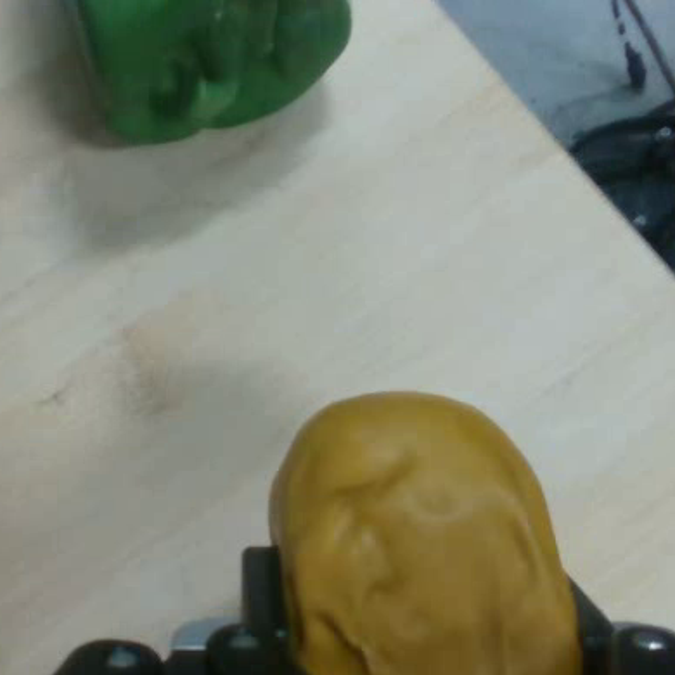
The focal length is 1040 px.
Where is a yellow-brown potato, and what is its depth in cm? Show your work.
Position in the image: (428, 577)
Opposite edges: (287, 612), (559, 561)
Size in pixels = sqrt((559 - 287)^2 + (612 - 561)^2) = 277 px
Physical size: about 4.0 cm
Depth = focal length * physical size / size in pixels = 1040 * 4.0 / 277 = 15.0 cm
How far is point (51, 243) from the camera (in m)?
0.270
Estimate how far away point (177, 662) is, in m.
0.141
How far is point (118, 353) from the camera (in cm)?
26.3
